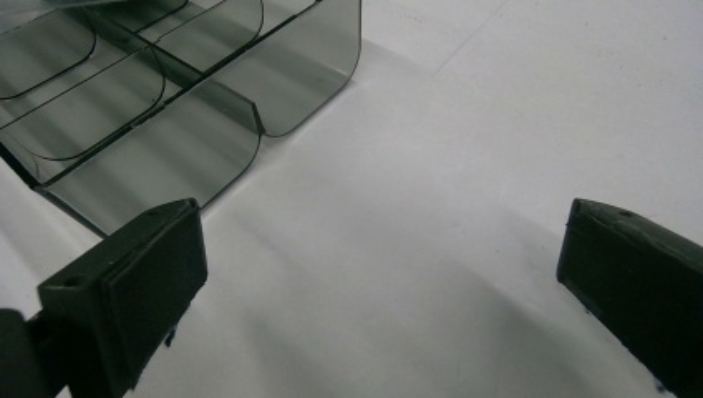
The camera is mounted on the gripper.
| nearer the camera, pixel (455, 143) or pixel (496, 332) | Pixel (496, 332). |
| pixel (484, 337)-pixel (269, 228) closer to camera | Pixel (484, 337). |
| distance from camera to pixel (582, 203) | 3.1 in. |
| pixel (221, 211) observed depth | 5.0 in. |
| true distance pixel (455, 143) to pixel (269, 228) | 3.1 in. |
| range to pixel (645, 208) | 4.9 in. |
| straight-line distance pixel (582, 203) to pixel (645, 208) | 2.7 in. |
